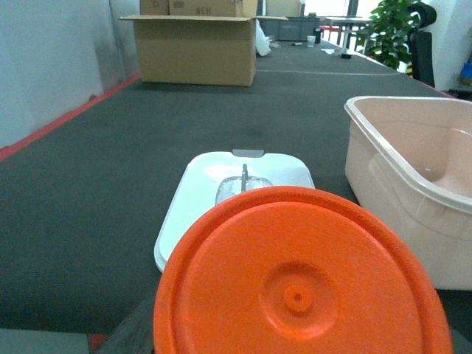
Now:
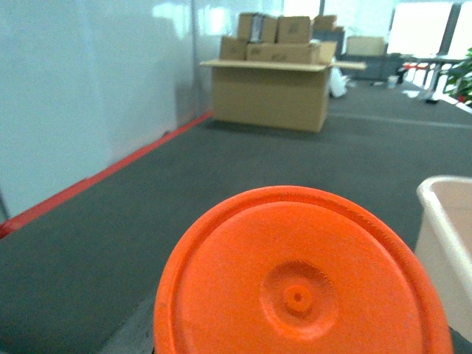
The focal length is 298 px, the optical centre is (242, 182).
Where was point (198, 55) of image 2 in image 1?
[115, 11]
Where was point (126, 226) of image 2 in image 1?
[69, 182]
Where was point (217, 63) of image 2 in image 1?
[139, 18]
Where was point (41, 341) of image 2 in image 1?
[0, 291]
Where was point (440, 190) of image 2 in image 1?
[361, 107]
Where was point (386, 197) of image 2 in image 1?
[317, 132]
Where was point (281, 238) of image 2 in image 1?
moved
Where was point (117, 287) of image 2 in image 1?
[74, 233]
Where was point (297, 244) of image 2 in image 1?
moved
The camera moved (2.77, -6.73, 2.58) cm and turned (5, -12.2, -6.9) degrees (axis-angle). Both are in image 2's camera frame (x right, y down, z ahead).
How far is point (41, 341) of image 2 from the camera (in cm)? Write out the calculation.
Same point in image 1: (0, 291)
Lens distortion: small
With the camera's turn undone = (0, 291) rotated by (-5, 12.2, 6.9) degrees = (75, 281)
Disparity in y = 281 - 341 = -60 px
Pixels from centre = 281 - 182 = 99 px
Depth = (focal length * move down - pixels from centre * move ahead) / disparity = (298 * (-6.73) - 99 * 2.58) / (-60) = (-2005.54 - 255.42) / (-60) = -2260.96 / (-60) = 37.7 cm
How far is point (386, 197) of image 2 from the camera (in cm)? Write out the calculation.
Same point in image 1: (317, 132)
Lens distortion: small
With the camera's turn undone = (317, 132) rotated by (-5, 12.2, 6.9) degrees = (393, 169)
Disparity in y = 169 - 197 = -28 px
Pixels from centre = 169 - 182 = -13 px
Depth = (focal length * move down - pixels from centre * move ahead) / disparity = (298 * (-6.73) - (-13) * 2.58) / (-28) = (-2005.54 - (-33.54)) / (-28) = -1972 / (-28) = 70.4 cm
